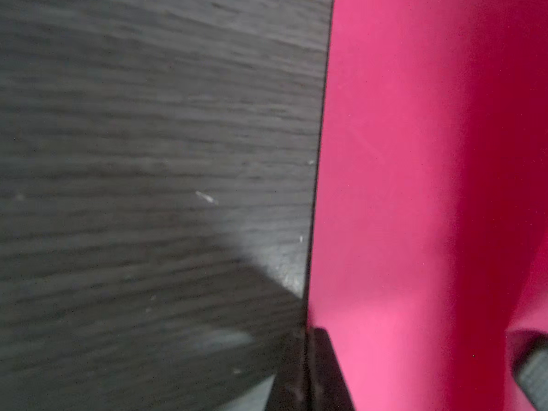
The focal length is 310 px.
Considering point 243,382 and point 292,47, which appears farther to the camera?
point 243,382

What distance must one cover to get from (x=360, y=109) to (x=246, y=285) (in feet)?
0.18

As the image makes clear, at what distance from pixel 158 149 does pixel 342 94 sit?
4.8 centimetres

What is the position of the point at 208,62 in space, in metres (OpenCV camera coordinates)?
(-0.014, -0.029, 0.066)

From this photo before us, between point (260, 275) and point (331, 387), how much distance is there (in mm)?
30

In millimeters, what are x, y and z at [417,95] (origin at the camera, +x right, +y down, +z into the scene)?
(42, -30, 84)

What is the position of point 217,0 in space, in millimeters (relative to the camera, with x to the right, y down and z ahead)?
(-12, -41, 63)

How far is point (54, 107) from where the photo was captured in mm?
58

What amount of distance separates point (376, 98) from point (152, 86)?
5.7 cm

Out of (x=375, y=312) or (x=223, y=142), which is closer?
(x=223, y=142)

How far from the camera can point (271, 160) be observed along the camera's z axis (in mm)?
79

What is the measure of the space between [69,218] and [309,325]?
7.1 cm

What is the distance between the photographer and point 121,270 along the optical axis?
7.2 centimetres

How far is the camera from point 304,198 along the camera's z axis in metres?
0.09

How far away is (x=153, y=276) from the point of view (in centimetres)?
7.5

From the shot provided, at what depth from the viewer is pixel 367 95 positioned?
0.08 m

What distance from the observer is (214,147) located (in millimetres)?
72

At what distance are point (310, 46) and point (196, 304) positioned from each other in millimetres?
67

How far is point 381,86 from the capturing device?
82 millimetres

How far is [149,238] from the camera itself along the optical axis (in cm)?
7.2

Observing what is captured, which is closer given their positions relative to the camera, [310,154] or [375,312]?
[310,154]
